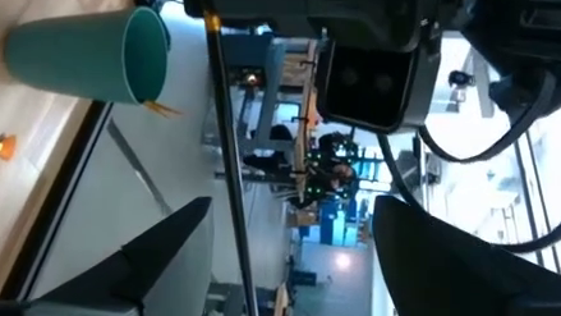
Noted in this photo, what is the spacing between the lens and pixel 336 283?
452.3 centimetres

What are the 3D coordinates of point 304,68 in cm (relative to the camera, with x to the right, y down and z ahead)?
(22.9, -86.3, 399.8)

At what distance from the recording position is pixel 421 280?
0.084 metres

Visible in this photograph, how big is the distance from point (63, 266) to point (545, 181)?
3.107 m

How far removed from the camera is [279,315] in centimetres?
270.2

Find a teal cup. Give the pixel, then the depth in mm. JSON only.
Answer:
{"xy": [93, 47], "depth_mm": 322}

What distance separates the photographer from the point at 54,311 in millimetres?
38

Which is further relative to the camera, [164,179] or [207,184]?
[207,184]

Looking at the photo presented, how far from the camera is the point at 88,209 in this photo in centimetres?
193.5

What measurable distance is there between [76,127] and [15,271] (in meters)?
0.164

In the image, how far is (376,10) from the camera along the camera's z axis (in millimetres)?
144

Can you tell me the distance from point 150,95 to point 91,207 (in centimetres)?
178.8

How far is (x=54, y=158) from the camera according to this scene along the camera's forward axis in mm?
426

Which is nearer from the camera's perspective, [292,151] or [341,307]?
[292,151]

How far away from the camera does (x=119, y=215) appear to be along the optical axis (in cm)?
222.3

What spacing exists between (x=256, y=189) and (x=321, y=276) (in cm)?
122.0

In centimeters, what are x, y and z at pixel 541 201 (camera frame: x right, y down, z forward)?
(180.4, 29.9, 294.5)

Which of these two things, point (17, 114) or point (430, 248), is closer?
point (430, 248)

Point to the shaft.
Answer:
(228, 175)
